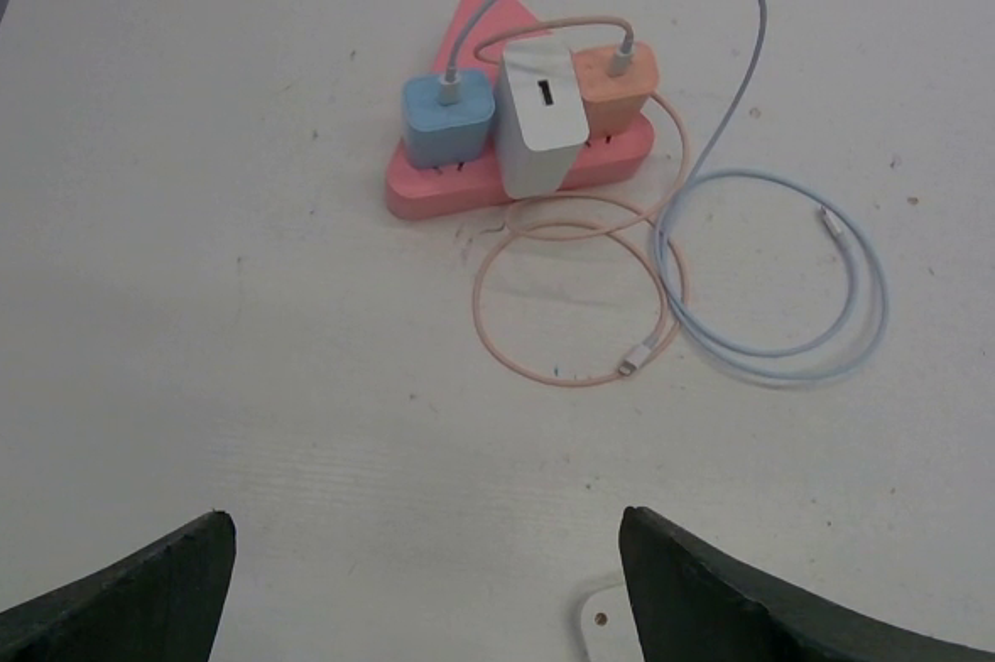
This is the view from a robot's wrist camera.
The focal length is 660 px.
Which edge of the orange charger, right or left as the camera sees it, should a person grab to hold it at the end farthest from the gripper?
(A) left (B) right
(B)
From the camera's view, does the loose white plug add to the count of things on the gripper's left side?
(A) yes (B) no
(B)
